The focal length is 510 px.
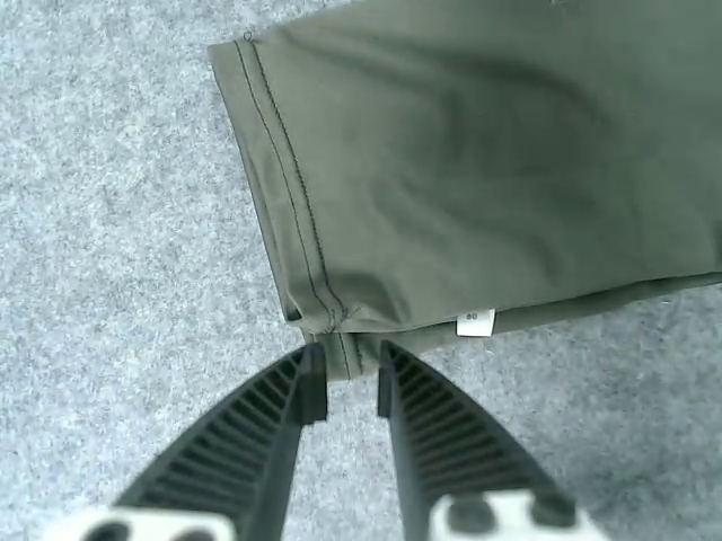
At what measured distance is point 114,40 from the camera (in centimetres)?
24.4

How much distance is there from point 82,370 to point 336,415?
132mm

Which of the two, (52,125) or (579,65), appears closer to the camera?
(579,65)

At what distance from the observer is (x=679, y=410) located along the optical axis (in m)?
0.226

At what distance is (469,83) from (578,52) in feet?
0.153

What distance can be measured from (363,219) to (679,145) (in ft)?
0.452

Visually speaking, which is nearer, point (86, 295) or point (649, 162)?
point (649, 162)

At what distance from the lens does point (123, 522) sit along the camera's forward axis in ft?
0.236

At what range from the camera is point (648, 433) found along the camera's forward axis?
228mm

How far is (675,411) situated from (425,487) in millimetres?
194

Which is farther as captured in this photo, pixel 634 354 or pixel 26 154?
pixel 26 154

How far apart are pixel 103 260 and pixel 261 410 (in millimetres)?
188

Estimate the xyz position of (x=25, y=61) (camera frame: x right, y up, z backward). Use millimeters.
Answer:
(-164, 104, -251)

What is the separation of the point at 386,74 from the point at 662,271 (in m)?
0.148

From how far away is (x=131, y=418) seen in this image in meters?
0.259

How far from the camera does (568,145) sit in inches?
8.73

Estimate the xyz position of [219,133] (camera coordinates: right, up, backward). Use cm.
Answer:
(-6.6, 6.5, -24.1)

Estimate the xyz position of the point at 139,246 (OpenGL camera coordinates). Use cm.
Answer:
(-10.8, 1.3, -25.1)

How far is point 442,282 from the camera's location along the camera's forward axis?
234 mm

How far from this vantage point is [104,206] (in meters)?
0.252

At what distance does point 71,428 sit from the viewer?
264 mm
